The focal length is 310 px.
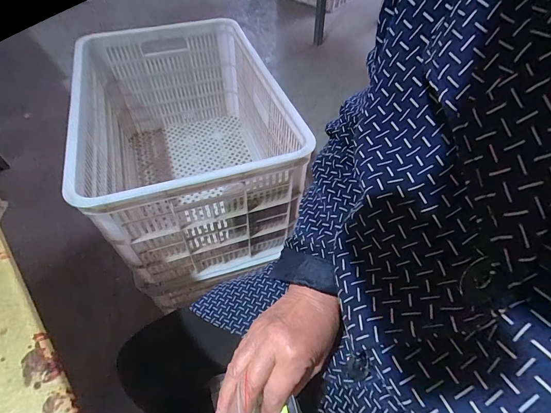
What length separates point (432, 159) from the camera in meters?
0.200

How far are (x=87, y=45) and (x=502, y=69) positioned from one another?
903mm

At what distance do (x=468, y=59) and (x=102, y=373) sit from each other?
1.028 m

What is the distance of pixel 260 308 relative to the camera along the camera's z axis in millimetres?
432

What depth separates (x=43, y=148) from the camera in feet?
4.829

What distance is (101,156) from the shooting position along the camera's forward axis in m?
0.659

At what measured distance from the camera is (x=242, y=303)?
44.5cm

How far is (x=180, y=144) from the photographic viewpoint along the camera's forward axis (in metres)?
0.990

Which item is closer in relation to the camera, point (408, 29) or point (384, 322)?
point (384, 322)

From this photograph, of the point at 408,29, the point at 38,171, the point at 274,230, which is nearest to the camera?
the point at 408,29

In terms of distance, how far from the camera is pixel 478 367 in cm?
14.8

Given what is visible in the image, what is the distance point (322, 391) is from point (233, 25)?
2.891 ft

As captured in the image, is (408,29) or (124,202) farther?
(124,202)

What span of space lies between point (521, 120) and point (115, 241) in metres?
0.575

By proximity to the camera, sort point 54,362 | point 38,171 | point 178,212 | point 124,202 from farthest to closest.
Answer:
point 38,171, point 178,212, point 124,202, point 54,362

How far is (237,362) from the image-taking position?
0.924 ft

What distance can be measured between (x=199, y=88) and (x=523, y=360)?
103.9 cm

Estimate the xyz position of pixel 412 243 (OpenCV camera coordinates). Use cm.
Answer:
(8.1, 2.2, 18.4)

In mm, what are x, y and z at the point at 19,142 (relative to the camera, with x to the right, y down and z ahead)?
(-1160, -290, 1400)

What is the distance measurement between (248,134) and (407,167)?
0.822 m

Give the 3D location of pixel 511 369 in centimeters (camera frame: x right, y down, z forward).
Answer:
(10.2, 7.1, 13.4)

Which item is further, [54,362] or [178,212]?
[178,212]

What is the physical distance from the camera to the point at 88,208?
0.463 metres
